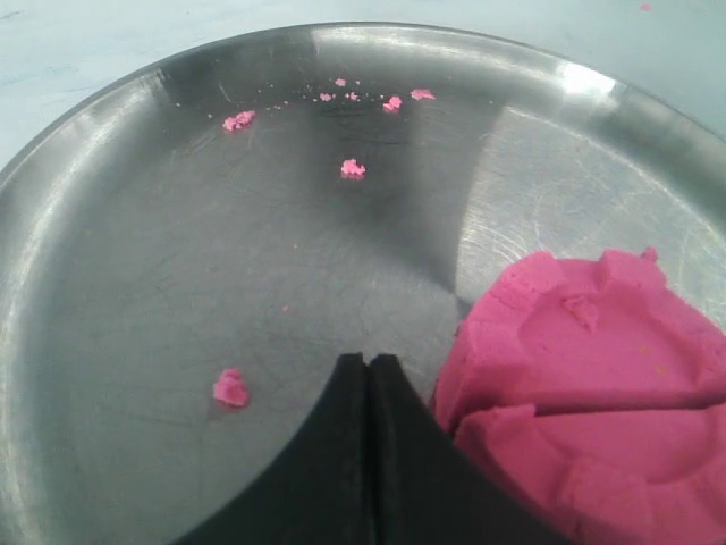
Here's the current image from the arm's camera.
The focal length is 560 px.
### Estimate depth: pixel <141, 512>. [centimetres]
11.8 centimetres

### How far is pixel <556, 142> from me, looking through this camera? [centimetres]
22.1 centimetres

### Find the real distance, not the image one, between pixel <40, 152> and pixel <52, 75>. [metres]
0.071 metres

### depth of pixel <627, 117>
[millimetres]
222 millimetres

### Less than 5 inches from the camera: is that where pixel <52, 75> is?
no

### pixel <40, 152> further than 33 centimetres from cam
no

